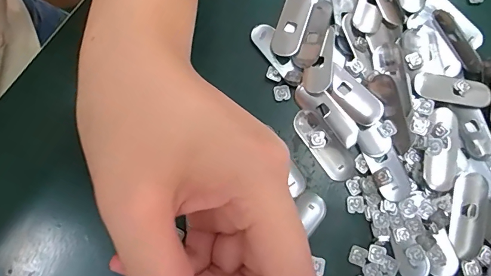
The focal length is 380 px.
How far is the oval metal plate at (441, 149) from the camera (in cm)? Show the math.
Endpoints: (445, 107), (437, 191)
Actual span ≈ 5.1 cm
Span in pixels = √((445 − 437)² + (191 − 107)²) = 84 px
Depth = focal length × actual span / span in pixels = 380 × 5.1 / 84 = 23.1 cm
